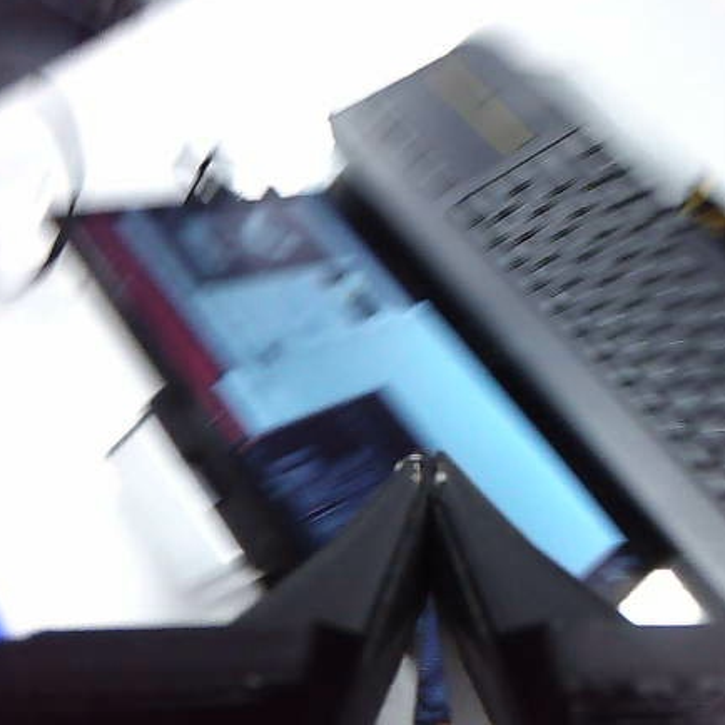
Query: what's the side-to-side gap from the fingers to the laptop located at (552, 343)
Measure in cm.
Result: right by 6.2 cm
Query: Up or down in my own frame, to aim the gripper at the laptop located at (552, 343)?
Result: down
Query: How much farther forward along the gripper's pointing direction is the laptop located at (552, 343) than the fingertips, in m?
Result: about 0.255 m
